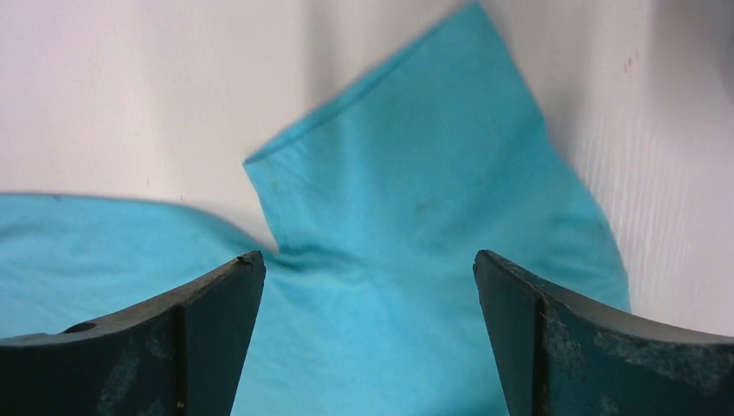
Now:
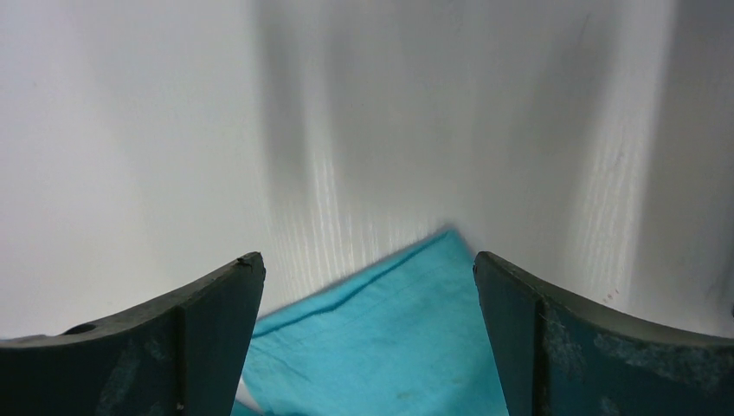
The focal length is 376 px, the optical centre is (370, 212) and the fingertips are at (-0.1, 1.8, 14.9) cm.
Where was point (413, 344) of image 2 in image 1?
[434, 140]
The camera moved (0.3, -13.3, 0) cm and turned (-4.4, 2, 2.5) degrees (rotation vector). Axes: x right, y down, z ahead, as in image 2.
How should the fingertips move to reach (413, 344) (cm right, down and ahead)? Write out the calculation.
Same point in image 1: (434, 140)
Lens distortion: small
With the camera's turn undone = (434, 140) rotated by (4.4, -2, -2.5) degrees = (418, 108)
Parallax in y = 108 - 344 = -236 px
Pixels from centre = 108 - 212 = -104 px
Depth = (focal length * move down - pixels from centre * move ahead) / parallax = (376 * (-13.3) - (-104) * 0) / (-236) = (-5000.8 - 0) / (-236) = -5000.8 / (-236) = 21.2 cm
Right of the camera = (x - centre x) * depth / focal length = (413 - 370) * 21.2 / 376 = 2.4 cm
Down from the camera = (y - centre y) * depth / focal length = (344 - 212) * 21.2 / 376 = 7.4 cm
From the fingertips = (right, down, depth) - fingertips = (2.4, 7.4, 21.2) - (-0.1, 1.8, 14.9) = (2.5, 5.6, 6.3) cm
Between the fingers? no
